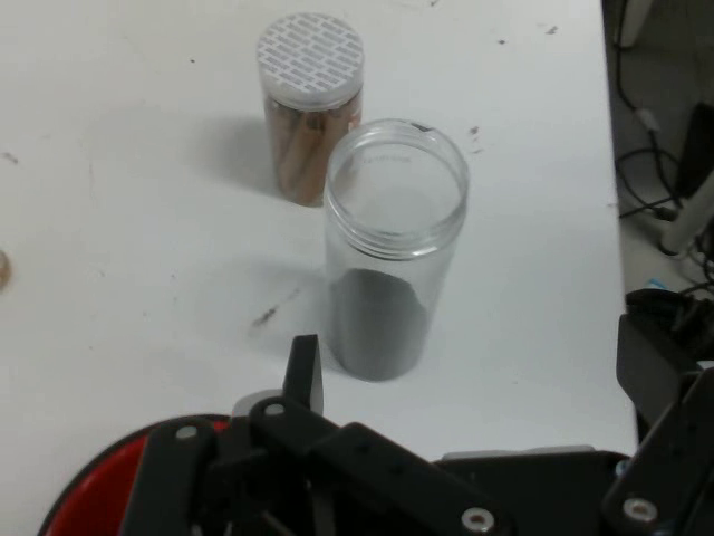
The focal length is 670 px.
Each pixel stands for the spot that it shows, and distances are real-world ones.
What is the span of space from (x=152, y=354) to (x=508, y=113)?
0.325m

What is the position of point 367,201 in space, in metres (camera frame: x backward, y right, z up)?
(-0.284, 0.004, 0.028)

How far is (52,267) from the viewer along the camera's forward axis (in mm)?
460

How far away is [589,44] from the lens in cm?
57.8

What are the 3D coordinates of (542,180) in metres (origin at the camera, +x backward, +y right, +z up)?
(-0.508, 0.138, 0.066)

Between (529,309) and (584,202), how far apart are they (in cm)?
10.1

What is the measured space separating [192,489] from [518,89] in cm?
50.1

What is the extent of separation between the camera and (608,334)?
0.449 m

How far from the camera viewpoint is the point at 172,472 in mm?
115

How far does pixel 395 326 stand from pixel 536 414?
12.8cm

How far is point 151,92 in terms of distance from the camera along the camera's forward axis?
21.06 inches

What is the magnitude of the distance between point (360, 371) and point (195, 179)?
0.194 metres

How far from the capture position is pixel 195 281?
0.458 meters

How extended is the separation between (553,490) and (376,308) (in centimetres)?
22.7

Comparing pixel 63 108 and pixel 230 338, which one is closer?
pixel 230 338

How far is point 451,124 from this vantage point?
0.531 meters

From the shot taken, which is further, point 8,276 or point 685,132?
point 685,132

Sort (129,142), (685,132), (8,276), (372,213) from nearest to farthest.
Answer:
(372,213), (8,276), (129,142), (685,132)

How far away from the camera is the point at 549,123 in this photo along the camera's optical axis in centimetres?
53.5

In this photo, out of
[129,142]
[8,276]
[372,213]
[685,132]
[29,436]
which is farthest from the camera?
[685,132]

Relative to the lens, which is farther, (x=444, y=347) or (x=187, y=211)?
(x=187, y=211)

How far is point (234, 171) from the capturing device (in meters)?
0.502

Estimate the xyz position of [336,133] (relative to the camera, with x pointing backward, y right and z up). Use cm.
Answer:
(-42.3, -1.4, 8.4)
